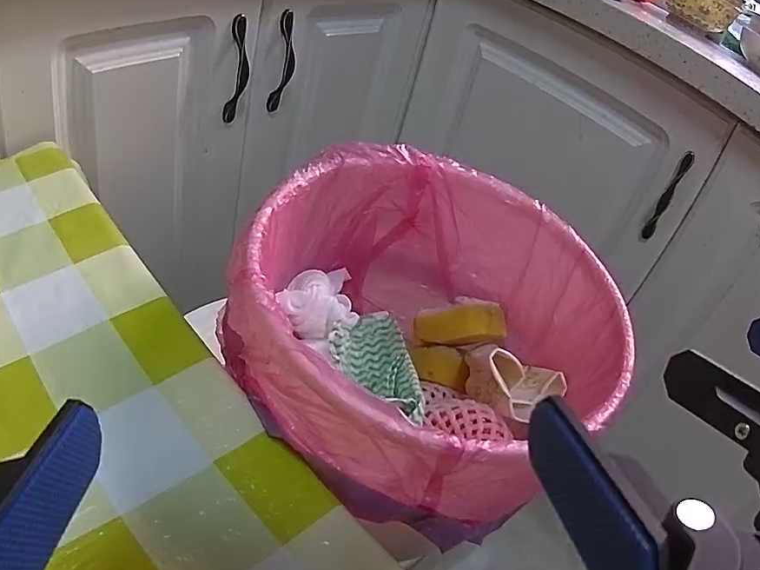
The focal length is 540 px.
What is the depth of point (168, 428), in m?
0.267
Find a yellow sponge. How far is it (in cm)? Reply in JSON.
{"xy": [469, 322], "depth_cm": 37.9}
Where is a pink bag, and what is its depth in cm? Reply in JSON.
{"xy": [420, 228], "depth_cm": 40.5}
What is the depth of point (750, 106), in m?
0.407
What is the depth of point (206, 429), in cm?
27.1
